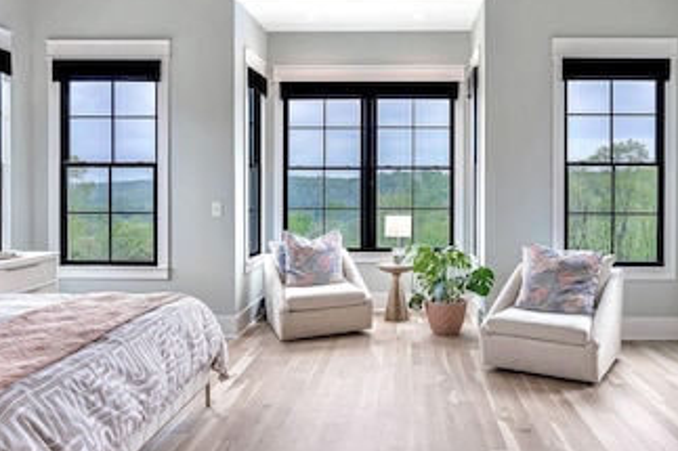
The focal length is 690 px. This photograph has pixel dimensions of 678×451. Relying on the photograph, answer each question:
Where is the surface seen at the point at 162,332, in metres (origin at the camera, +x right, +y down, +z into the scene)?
(-0.79, 0.48, 3.24)

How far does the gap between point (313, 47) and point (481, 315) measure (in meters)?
3.11

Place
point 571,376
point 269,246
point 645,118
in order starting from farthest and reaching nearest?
point 269,246, point 645,118, point 571,376

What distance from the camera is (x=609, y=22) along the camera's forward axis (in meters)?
5.26

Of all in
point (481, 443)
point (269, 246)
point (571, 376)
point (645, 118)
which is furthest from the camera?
point (269, 246)

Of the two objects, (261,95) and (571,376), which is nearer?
(571,376)

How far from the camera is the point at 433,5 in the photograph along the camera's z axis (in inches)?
222

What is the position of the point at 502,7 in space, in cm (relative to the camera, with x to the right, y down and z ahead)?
(133, -176, 534)

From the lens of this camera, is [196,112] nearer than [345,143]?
Yes

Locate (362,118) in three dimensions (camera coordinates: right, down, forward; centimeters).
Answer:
(25, -108, 684)

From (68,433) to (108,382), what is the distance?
364 millimetres

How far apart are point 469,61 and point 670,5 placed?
1.97 metres

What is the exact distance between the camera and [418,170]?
687cm

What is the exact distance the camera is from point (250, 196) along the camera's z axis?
6293 millimetres

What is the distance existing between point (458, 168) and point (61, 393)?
16.5 feet

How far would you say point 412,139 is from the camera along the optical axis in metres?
6.84

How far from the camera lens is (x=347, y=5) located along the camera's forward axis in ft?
18.7

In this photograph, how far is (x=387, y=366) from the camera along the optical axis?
4.78 meters

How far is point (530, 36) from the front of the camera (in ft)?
17.5

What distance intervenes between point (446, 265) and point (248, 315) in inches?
69.7

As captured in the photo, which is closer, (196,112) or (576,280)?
(576,280)

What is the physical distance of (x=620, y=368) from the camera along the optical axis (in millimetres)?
4631

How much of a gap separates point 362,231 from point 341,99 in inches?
53.1
